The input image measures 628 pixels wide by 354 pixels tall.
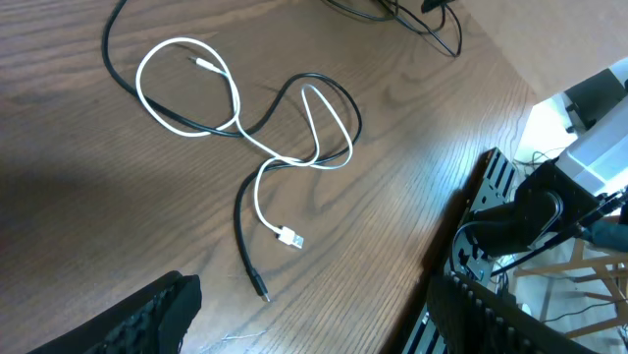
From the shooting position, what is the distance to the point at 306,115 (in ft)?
1.303

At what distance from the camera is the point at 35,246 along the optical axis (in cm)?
22.6

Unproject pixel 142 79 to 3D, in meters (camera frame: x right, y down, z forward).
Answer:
(-0.170, -0.096, 0.310)

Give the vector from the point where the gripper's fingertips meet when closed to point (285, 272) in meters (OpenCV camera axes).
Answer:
(-0.030, 0.059, 0.215)

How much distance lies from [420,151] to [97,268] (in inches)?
16.50

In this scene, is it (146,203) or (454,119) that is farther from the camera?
(454,119)

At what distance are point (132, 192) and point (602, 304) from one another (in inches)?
114.81

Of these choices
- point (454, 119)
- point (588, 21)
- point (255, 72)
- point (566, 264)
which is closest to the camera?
point (255, 72)

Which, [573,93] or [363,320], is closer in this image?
[363,320]

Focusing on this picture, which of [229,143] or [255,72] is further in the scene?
[255,72]

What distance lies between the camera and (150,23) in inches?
13.27

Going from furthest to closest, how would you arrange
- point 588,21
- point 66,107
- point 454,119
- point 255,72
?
point 588,21 > point 454,119 > point 255,72 > point 66,107

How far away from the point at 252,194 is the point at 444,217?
0.927 feet

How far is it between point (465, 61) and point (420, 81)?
7.66 inches

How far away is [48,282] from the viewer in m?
0.222

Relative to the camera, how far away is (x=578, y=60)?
2.375 ft

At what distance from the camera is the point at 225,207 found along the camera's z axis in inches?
11.97

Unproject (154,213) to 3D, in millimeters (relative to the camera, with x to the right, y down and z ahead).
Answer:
(-139, 31, 272)

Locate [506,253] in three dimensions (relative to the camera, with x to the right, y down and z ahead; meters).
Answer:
(0.242, 0.097, 0.403)

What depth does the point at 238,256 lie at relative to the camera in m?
0.294

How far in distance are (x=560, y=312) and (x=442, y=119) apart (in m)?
2.078

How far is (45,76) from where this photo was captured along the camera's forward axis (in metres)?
0.269

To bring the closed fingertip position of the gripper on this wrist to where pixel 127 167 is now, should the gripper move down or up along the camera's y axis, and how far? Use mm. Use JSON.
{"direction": "up", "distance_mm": 42}

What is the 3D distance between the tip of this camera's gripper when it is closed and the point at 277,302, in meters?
0.220

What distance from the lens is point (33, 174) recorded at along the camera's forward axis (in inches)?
9.47

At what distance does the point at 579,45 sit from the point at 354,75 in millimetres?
600

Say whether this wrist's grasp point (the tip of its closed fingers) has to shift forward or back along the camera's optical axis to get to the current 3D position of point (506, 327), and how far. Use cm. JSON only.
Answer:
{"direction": "back", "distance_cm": 3.0}
